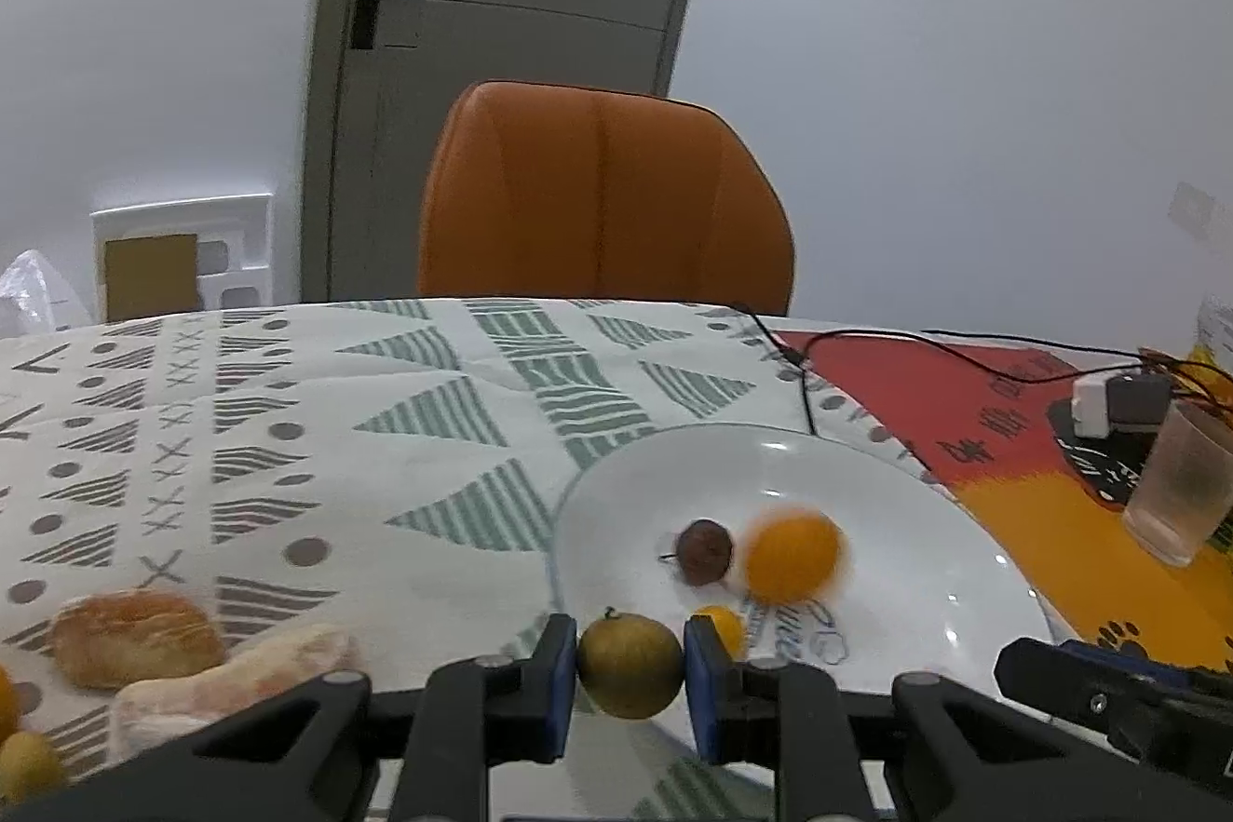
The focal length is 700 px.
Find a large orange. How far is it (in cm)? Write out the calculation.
Position in the image: (792, 554)
Opposite edges: (744, 557), (841, 557)
Span in the image = 841 - 744 = 97 px
Real span: about 4.0 cm
Depth = focal length * real span / span in the image = 700 * 4.0 / 97 = 28.9 cm
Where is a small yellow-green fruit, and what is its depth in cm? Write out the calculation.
Position in the image: (628, 654)
Opposite edges: (621, 718), (639, 615)
Span in the image = sqrt((639 - 621)^2 + (718 - 615)^2) = 105 px
Real span: about 2.1 cm
Depth = focal length * real span / span in the image = 700 * 2.1 / 105 = 14.0 cm
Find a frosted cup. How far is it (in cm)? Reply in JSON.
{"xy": [1197, 470], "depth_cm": 35.6}
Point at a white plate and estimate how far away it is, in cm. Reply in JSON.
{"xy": [928, 592], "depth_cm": 28.9}
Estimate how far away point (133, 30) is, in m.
0.970
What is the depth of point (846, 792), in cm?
6.7
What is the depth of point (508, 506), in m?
0.303
